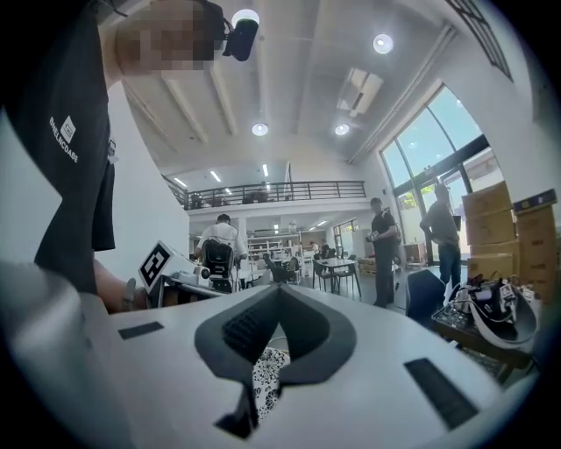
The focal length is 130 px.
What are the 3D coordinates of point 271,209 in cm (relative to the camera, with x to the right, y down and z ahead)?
(-36.4, -45.5, 482.1)

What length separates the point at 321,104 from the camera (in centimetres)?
378.0

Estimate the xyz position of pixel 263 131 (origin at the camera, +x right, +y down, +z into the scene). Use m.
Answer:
(-0.594, -3.025, 3.887)

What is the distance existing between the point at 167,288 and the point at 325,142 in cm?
691.1

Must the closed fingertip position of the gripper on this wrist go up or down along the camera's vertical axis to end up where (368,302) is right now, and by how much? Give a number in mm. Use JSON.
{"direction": "down", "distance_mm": 1412}

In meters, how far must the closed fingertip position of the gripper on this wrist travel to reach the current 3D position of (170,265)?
0.141

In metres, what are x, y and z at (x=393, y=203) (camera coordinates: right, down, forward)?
(4.041, -0.667, 3.896)

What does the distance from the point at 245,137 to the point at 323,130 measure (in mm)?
3469

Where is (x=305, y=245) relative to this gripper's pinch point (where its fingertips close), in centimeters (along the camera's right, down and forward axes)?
(116.8, 111.8, 605.8)

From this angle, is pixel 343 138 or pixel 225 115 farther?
pixel 343 138

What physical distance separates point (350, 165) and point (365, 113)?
7.879 feet

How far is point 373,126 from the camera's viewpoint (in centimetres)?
355.1

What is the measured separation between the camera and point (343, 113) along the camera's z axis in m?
3.831

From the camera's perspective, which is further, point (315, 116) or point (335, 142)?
point (335, 142)

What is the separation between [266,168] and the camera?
5741 millimetres

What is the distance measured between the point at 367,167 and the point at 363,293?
510.3cm

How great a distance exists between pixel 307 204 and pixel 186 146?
6.406 meters

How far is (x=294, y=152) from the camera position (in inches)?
213.23

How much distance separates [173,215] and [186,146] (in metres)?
5.026

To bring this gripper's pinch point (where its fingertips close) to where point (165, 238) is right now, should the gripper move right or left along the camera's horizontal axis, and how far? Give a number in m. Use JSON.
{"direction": "left", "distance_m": 2.114}

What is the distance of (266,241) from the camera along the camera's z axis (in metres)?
4.904

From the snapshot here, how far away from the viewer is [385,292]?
1.618m

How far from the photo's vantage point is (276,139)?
533.6 centimetres

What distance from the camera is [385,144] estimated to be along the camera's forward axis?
12.555 feet
